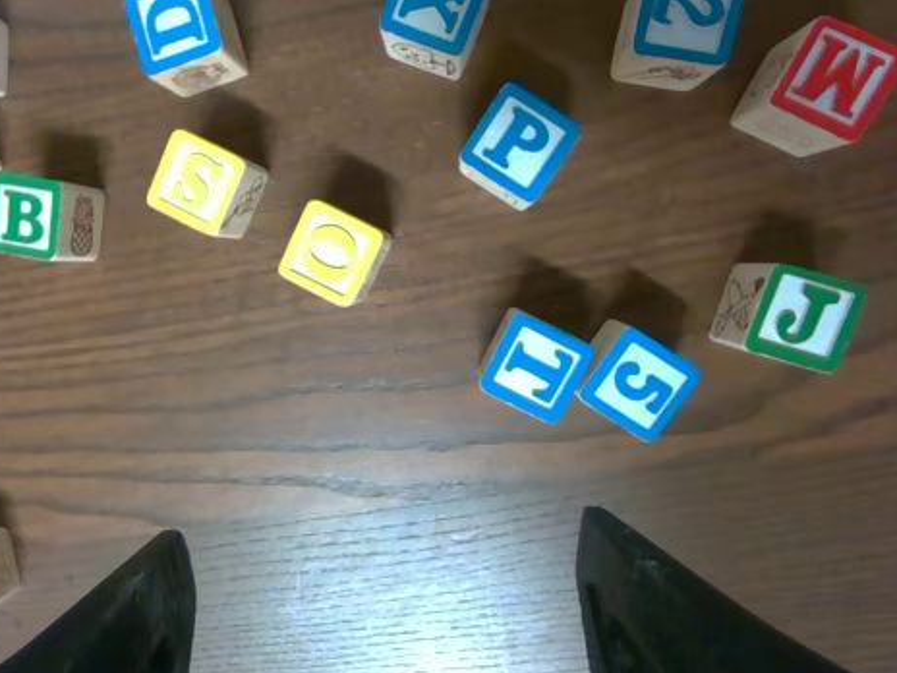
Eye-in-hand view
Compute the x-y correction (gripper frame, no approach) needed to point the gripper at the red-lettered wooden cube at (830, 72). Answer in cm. 14.2 cm to the right / 6.8 cm up
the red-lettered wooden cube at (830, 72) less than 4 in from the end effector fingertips No
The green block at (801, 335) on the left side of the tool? No
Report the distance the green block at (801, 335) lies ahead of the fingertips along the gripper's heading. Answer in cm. 11.4 cm
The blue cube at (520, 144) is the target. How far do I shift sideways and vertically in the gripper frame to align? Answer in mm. 50 mm to the right / 45 mm up
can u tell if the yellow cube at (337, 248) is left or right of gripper Left
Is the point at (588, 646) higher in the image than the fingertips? No
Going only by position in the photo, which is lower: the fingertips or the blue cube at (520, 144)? The fingertips
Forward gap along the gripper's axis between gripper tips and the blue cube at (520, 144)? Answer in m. 0.144 m
